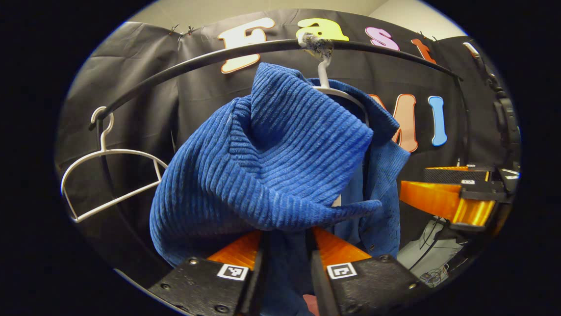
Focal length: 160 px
closest to lens, the point at (167, 75) or the point at (268, 146): The point at (268, 146).
the point at (173, 107) observed depth: 0.505 m.
closest to lens, the point at (369, 66) or the point at (334, 41): The point at (334, 41).
more distant of the point at (357, 51) / the point at (347, 171): The point at (357, 51).
